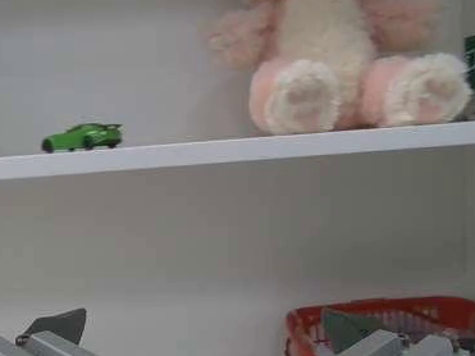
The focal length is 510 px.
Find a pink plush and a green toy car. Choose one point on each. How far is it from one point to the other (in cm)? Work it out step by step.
Pink plush: pixel (329, 10), depth ≈ 50.3 cm
Green toy car: pixel (82, 136), depth ≈ 45.9 cm
Gap in the image plane ≈ 27.2 cm
Depth gap = 50.3 − 45.9 = 4.4 cm
Straight-line distance = √(gap in the image plane² + depth gap²) = √(27.2² + 4.4²) = 27.6 cm
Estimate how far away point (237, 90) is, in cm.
64.1
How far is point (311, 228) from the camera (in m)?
0.666
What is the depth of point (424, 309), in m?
0.669
